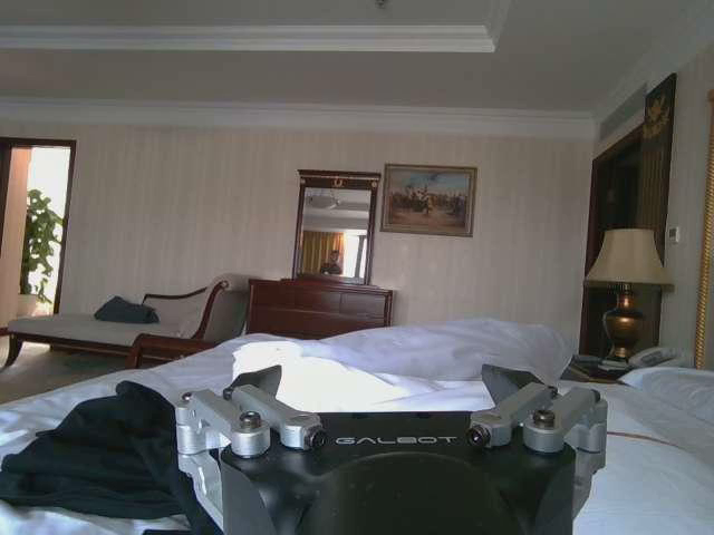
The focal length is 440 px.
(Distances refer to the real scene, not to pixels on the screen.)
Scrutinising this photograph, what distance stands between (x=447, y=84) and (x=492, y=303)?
5.661 feet

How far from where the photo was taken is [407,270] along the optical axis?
3.676m

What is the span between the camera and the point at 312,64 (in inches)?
121.21

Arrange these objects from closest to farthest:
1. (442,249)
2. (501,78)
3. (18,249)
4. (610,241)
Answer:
1. (610,241)
2. (501,78)
3. (442,249)
4. (18,249)

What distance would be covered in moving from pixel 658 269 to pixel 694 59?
3.570 feet

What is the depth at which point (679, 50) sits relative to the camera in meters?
2.344

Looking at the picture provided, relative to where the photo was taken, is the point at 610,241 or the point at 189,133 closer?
the point at 610,241

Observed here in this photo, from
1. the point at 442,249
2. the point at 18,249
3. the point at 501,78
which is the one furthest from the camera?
the point at 18,249

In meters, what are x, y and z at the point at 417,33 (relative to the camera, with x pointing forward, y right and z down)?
(2.769, 0.392, -1.500)

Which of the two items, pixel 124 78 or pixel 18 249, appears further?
pixel 18 249

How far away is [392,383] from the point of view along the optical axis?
1.549 feet

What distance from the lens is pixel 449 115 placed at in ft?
12.019

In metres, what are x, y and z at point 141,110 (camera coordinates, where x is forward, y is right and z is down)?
(4.047, -1.975, -1.480)

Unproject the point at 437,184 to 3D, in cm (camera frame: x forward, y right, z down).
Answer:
(365.6, 68.0, -72.3)

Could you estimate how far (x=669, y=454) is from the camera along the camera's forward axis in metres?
0.346

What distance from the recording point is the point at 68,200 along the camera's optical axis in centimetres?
409.4

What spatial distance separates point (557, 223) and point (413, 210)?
115.3 centimetres

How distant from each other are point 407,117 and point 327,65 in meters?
0.910

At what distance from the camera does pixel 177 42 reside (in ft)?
9.827

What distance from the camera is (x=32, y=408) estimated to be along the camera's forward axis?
81.6 centimetres

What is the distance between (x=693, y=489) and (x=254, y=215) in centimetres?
379.8

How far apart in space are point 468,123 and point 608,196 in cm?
123.5

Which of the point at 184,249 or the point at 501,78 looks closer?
the point at 501,78
